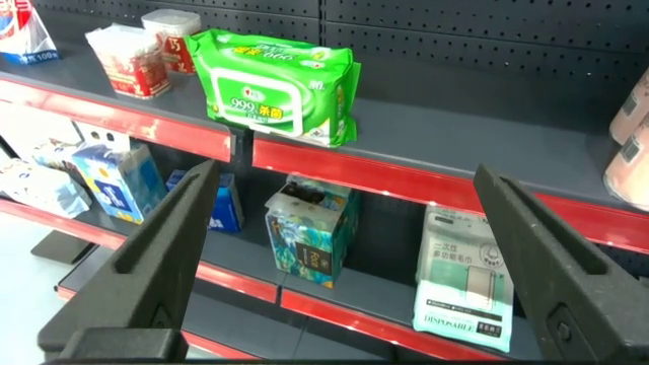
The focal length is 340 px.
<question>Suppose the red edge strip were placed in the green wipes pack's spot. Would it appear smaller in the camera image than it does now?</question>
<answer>no</answer>
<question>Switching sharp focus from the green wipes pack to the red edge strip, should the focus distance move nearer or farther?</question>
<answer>farther</answer>
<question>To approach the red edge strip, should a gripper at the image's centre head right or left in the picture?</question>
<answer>left</answer>
